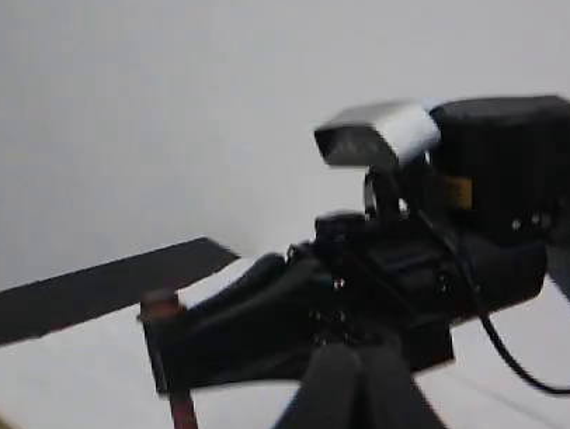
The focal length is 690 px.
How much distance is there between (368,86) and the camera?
80.6cm

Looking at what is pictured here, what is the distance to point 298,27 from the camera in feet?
2.77

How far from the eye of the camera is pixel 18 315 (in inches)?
23.16

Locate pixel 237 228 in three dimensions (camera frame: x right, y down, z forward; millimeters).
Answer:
(-63, 19, 941)

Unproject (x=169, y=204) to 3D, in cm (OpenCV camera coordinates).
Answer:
(-16.5, -1.4, 101.4)

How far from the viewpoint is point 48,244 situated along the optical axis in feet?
3.75

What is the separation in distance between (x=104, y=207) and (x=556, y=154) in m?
0.86

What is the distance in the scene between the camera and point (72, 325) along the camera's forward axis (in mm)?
602

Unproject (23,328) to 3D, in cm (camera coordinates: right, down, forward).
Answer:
(-20.6, 9.0, 57.5)

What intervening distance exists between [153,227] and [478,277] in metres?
0.78

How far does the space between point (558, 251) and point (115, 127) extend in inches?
31.76

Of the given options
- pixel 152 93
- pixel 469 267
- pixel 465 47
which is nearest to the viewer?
pixel 469 267

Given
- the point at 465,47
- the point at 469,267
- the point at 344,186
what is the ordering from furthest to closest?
the point at 344,186 > the point at 465,47 > the point at 469,267

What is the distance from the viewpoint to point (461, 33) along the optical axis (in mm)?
740

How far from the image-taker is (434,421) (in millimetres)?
90

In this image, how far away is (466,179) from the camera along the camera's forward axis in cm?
31.5

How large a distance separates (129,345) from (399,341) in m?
0.37

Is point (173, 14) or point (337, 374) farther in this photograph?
point (173, 14)

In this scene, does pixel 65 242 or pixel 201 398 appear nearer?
pixel 201 398

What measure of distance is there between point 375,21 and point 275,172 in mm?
235

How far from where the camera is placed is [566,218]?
0.32 m

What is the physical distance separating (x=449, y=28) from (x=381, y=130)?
0.50 metres

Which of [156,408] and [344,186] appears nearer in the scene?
[156,408]
